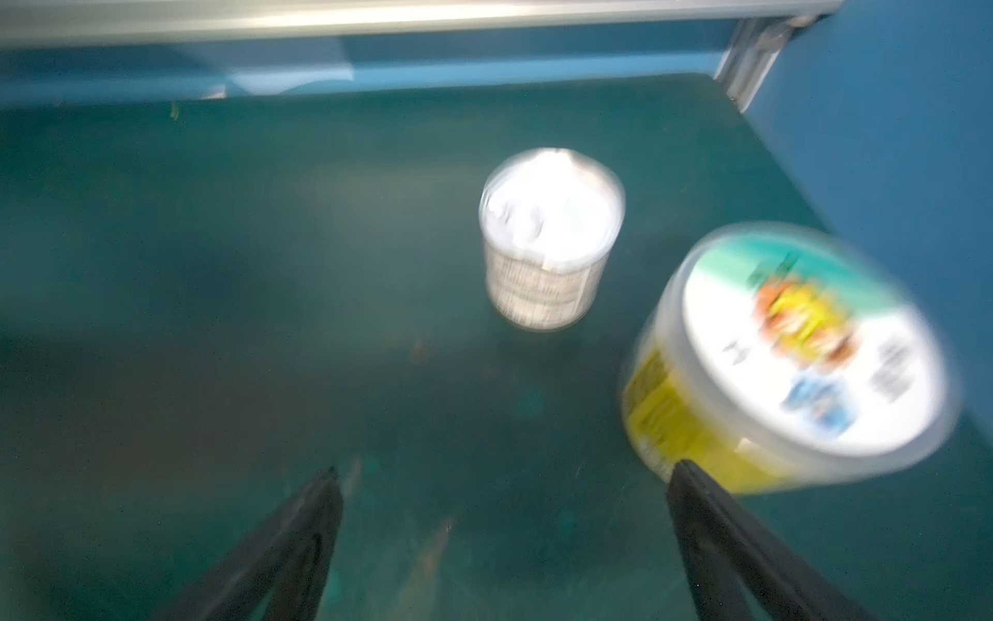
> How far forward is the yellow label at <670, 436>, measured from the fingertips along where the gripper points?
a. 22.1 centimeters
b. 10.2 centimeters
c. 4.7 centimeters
c. 4.7 centimeters
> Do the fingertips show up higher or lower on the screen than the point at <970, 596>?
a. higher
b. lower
a. higher
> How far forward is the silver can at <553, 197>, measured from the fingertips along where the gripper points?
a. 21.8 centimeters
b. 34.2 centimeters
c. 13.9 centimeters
c. 13.9 centimeters
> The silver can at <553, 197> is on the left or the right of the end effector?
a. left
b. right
b. right
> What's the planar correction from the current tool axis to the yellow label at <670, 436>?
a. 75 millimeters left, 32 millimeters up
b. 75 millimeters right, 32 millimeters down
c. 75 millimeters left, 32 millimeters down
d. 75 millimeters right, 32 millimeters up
b. 75 millimeters right, 32 millimeters down
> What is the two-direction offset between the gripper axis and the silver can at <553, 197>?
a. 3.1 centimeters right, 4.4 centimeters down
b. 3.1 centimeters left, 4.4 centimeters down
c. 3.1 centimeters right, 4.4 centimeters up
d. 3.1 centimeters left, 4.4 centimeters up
c. 3.1 centimeters right, 4.4 centimeters up
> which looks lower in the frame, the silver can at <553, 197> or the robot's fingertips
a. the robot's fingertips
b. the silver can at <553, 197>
a. the robot's fingertips
